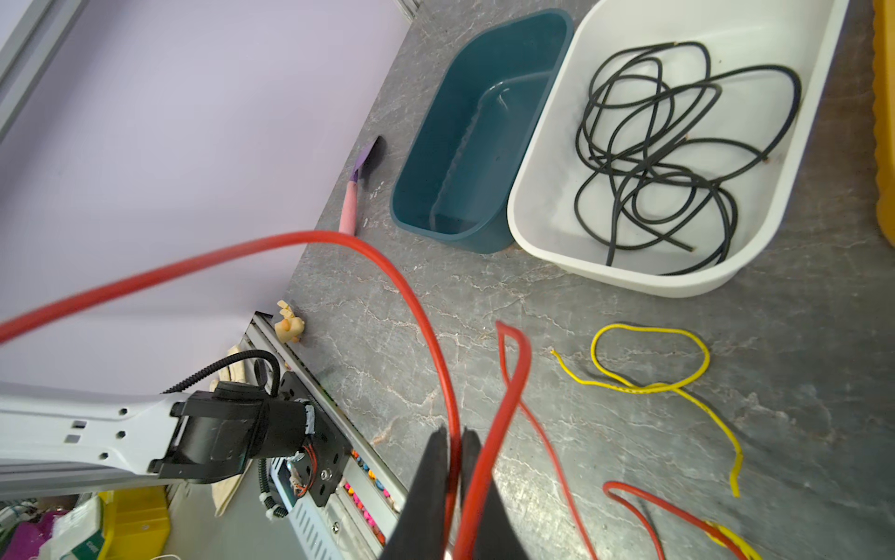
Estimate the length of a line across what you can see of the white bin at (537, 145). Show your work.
Physical size ≈ 17.6 cm
Edges: (552, 86), (799, 164)
Apparent size = √((799 - 552)² + (164 - 86)²) = 259 px
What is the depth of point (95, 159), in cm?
45.1
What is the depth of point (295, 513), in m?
0.387
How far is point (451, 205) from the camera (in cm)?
39.8
